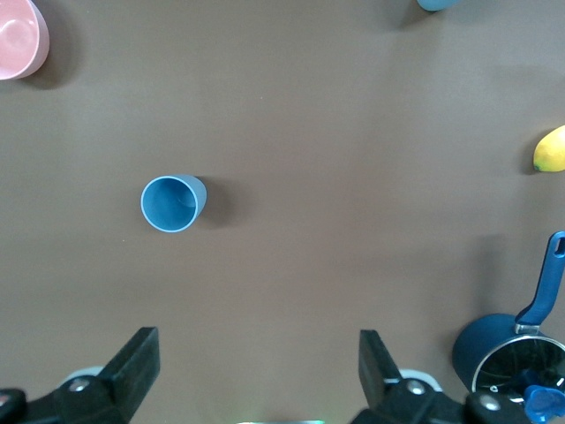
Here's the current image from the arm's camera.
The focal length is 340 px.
1. What is the true 3D distance from the dark blue long-handled pot at x=511, y=354 to the lemon at x=549, y=149 in inches? A rough figure will do. Spell it out.
Thirteen inches.
2. Compare the depth of point x=283, y=388 and the lemon at x=549, y=149. Which is farther?
Point x=283, y=388.
3. I need the actual distance from point x=283, y=388 to point x=16, y=145, not the on-screen one. [inches] A rough figure will do. Spell it out.
Twenty-five inches.
4. Estimate the distance that separates point x=92, y=350 and point x=207, y=309. [inches] A rough figure will do. Spell it out.
Nine inches.
5. What's the distance to the dark blue long-handled pot at x=511, y=354 from the camera position in inches? A rough figure will do. Spell it out.
Twenty-one inches.
6. What is the direct line distance between point x=403, y=228 and point x=112, y=293 in inches? A rough figure will do. Spell it out.
Twenty-one inches.
